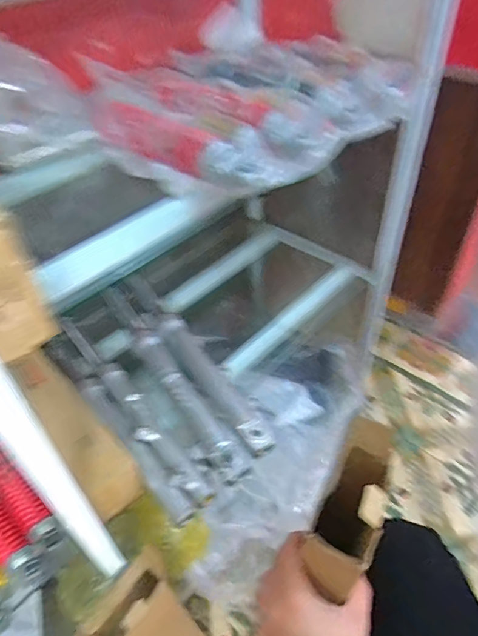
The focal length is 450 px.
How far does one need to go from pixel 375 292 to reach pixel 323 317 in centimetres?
15.0

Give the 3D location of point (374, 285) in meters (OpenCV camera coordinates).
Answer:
(0.297, -0.071, 0.977)

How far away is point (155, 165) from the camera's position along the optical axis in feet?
1.731

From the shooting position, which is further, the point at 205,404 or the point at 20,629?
the point at 20,629

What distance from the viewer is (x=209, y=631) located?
91.8 cm

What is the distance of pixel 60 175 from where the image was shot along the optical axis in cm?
59.7

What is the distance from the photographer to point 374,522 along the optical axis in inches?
15.26

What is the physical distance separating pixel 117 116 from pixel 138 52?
0.276 metres

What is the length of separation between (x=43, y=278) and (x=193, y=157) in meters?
0.216

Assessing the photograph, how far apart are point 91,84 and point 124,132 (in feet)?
0.405

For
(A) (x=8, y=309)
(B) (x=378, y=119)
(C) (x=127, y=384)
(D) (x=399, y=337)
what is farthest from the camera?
(D) (x=399, y=337)

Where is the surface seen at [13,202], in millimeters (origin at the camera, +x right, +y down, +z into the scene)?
(-302, -154, 596)

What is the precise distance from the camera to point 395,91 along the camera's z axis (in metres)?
0.653

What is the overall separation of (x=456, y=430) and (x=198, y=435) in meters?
0.860

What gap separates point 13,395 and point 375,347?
3.960ft

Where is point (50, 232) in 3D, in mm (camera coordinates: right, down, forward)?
(-267, -122, 632)

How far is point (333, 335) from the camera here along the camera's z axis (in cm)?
109.4

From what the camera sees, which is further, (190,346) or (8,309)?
(190,346)

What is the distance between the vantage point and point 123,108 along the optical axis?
0.587 meters

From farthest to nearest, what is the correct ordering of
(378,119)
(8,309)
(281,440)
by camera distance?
(281,440) → (378,119) → (8,309)

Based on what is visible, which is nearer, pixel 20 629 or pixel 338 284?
pixel 20 629

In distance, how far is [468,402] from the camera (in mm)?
1262

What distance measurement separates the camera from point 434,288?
1.367m
